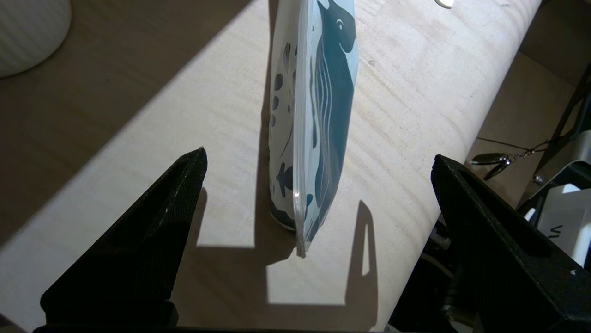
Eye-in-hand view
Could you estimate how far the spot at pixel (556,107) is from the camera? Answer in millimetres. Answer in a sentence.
The depth is 1300 millimetres.
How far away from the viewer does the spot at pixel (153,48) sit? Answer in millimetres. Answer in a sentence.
Its depth is about 194 millimetres.
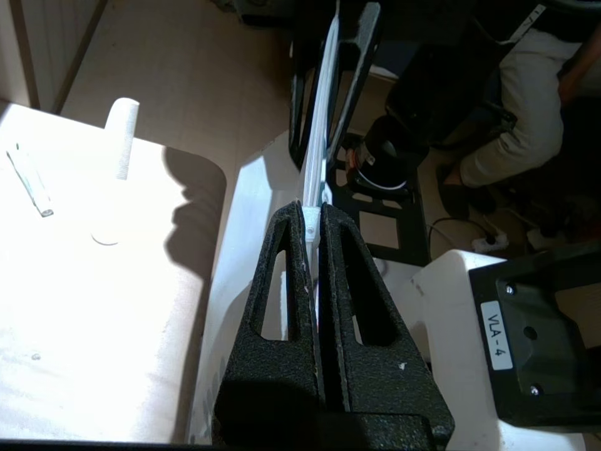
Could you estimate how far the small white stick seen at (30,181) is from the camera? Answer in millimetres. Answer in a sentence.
The depth is 315 millimetres.
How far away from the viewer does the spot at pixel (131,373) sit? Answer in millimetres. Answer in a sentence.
Its depth is about 282 millimetres.
